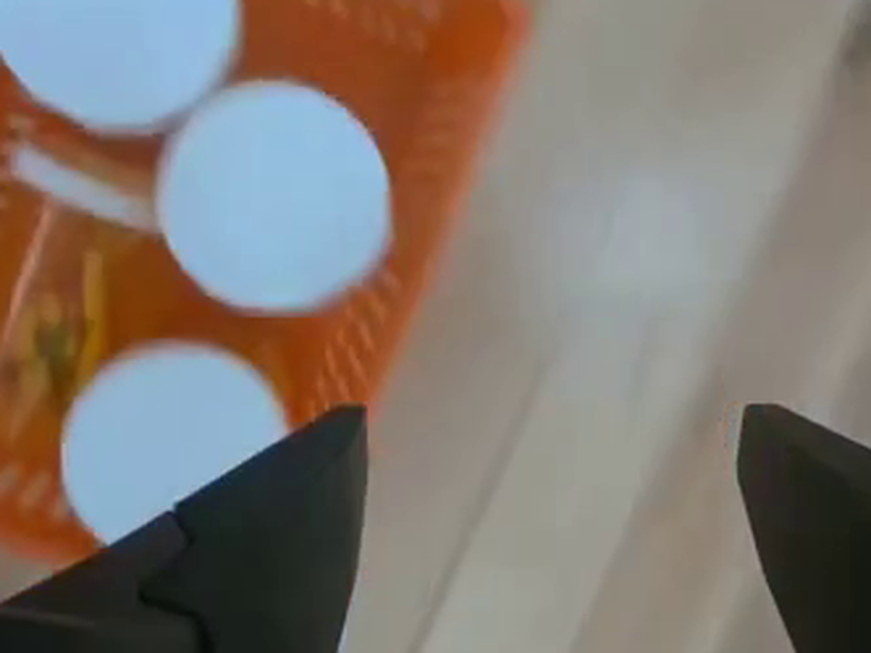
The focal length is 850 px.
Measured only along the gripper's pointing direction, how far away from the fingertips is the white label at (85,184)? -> Around 116 millimeters.
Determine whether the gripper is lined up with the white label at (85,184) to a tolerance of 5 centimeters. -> No.
